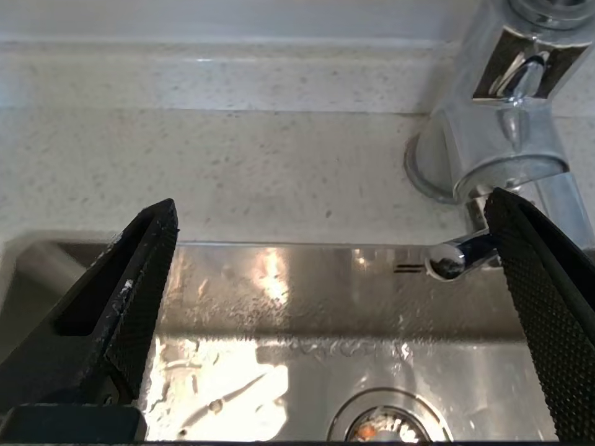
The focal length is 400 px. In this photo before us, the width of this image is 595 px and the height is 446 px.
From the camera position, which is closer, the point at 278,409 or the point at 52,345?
the point at 52,345

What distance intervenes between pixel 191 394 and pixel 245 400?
0.044m

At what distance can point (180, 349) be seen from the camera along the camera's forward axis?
0.342m

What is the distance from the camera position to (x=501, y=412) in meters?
0.317

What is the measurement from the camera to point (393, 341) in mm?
347

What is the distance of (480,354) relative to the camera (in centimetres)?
33.9

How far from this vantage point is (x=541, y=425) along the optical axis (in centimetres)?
31.9

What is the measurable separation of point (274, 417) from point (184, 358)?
3.50 inches

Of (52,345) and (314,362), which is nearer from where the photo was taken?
(52,345)

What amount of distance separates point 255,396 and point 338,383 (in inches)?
2.68

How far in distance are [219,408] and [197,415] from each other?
1.8 cm

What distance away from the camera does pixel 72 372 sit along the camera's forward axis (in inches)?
2.64

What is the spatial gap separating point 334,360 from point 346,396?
29 mm

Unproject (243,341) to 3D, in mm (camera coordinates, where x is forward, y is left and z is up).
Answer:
(345, 47, -101)

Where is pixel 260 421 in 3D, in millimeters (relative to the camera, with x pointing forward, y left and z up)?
(315, 29, -156)

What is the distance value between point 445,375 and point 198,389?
0.203 m

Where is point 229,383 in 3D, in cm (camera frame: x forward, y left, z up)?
(32.8, 5.6, -13.1)

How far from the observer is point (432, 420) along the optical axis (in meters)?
0.316

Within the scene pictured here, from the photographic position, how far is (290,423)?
0.313m

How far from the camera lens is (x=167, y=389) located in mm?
325
